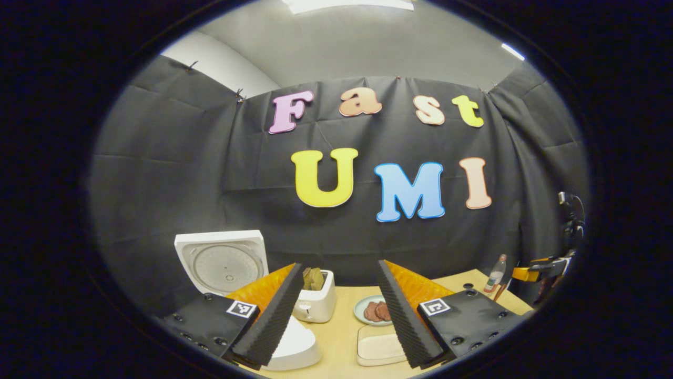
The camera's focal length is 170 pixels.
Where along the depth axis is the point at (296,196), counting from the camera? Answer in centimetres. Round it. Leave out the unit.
89

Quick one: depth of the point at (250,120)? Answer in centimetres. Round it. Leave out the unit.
100

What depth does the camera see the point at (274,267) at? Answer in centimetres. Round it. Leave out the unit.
87

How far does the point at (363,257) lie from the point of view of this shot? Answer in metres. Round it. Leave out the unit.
0.80

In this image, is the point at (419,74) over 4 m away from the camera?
Nope

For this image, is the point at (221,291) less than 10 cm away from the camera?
Nope

